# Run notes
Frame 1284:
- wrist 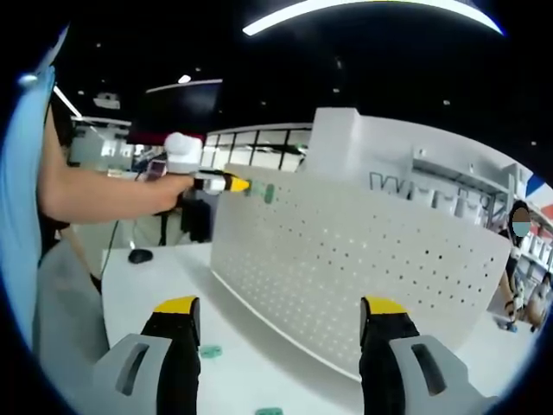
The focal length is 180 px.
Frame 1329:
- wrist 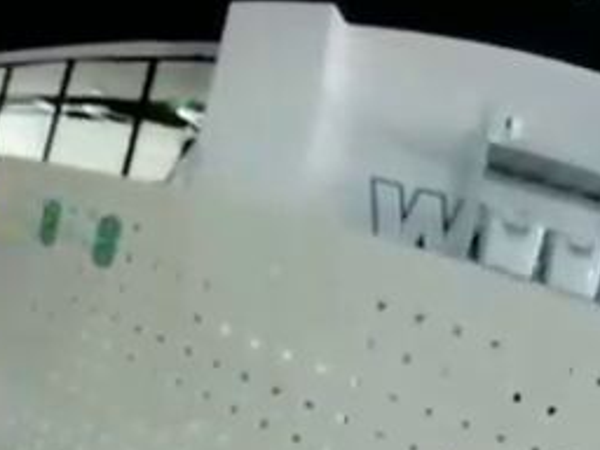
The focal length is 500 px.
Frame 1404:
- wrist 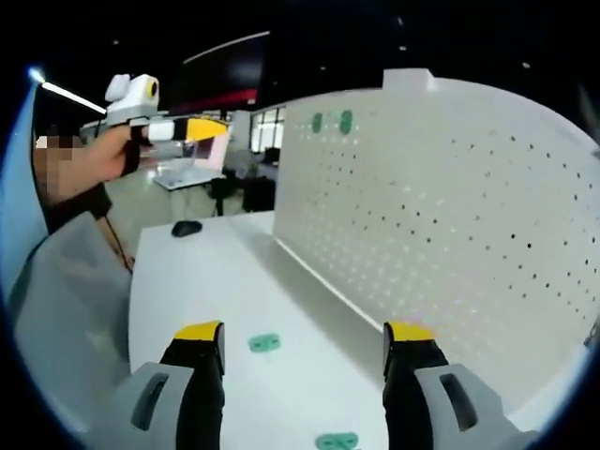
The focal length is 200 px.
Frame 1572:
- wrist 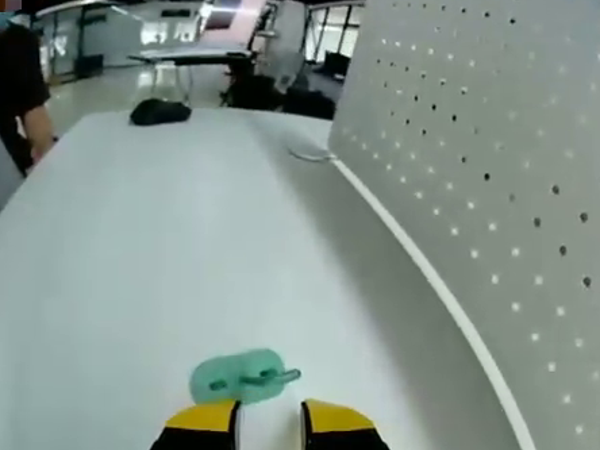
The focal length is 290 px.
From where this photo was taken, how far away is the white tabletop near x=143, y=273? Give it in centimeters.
15.8 cm

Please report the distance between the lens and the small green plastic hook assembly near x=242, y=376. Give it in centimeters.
12.1 cm

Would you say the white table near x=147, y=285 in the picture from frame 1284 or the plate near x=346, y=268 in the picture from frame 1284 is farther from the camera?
the white table

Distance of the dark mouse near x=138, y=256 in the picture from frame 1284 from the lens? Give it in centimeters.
47.4 cm

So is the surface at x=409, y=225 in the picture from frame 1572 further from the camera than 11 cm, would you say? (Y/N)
Y

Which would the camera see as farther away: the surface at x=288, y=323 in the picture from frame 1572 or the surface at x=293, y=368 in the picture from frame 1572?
the surface at x=288, y=323 in the picture from frame 1572

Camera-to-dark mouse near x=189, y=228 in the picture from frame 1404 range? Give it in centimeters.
50.9 cm

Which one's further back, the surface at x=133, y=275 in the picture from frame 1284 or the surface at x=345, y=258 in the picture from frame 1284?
the surface at x=133, y=275 in the picture from frame 1284

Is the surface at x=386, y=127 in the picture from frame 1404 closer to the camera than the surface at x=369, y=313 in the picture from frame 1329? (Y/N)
Y

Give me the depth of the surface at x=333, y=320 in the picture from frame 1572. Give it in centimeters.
16.6 cm

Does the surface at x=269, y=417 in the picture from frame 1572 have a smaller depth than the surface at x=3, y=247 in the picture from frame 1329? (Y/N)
Y

